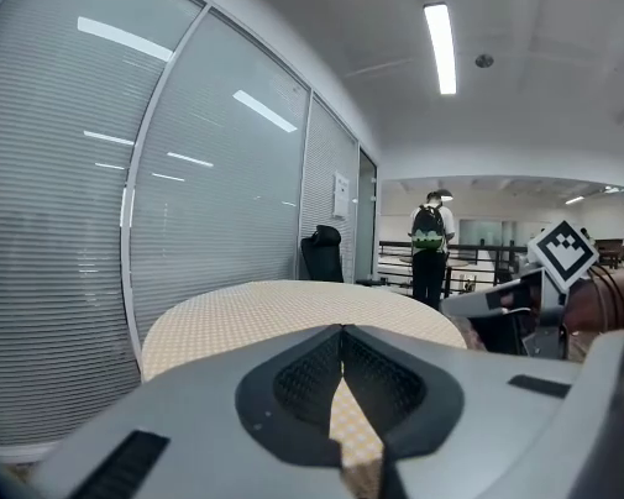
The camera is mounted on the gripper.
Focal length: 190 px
Query: Judging by depth only, is the standing person nearer to the viewer than pixel (211, 227)? Write 1 for yes and 0 for no. Don't guess: give "n/a" if it isn't shown.
Result: 0
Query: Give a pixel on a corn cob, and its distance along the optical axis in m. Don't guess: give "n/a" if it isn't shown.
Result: n/a
